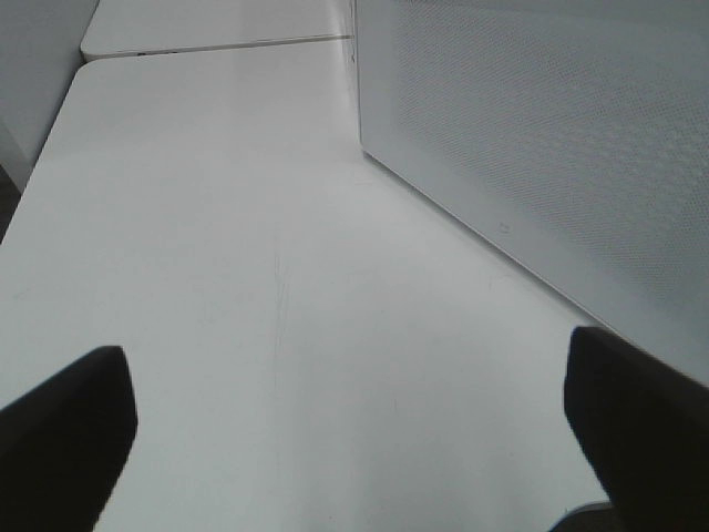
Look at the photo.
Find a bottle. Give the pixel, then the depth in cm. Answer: I can't answer that: there isn't a bottle in the photo.
